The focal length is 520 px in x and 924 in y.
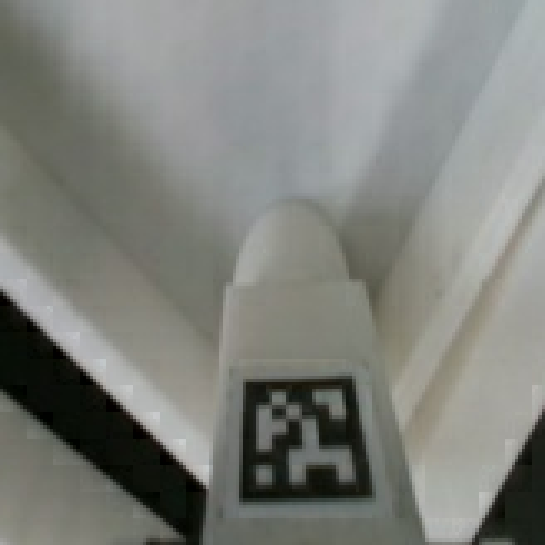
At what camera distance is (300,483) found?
7.3 cm

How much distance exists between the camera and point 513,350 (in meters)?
0.120

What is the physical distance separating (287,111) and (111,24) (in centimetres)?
4.5

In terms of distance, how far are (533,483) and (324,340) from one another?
0.097m

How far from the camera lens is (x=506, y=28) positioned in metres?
0.130

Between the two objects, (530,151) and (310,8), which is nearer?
(530,151)

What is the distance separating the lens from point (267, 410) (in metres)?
0.092

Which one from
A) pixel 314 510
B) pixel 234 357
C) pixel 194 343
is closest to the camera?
pixel 314 510

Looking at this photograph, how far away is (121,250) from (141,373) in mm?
25

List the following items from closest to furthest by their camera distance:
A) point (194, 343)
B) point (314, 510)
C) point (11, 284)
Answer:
point (314, 510), point (11, 284), point (194, 343)

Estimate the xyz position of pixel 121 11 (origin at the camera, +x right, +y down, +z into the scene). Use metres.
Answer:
(-0.037, -0.036, 0.130)

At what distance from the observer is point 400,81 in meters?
0.134

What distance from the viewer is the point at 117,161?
13.9 centimetres

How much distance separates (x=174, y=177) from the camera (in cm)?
14.0

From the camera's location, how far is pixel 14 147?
0.137m

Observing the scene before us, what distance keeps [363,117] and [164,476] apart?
8.6 centimetres

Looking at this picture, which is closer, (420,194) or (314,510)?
(314,510)

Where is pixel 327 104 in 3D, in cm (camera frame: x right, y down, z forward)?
(1.4, -2.4, 13.5)

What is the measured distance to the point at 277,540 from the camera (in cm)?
6.7

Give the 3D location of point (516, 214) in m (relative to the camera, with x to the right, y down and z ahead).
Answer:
(0.052, -0.007, 0.112)

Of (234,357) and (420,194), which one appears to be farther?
(420,194)

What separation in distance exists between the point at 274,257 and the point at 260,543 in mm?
68
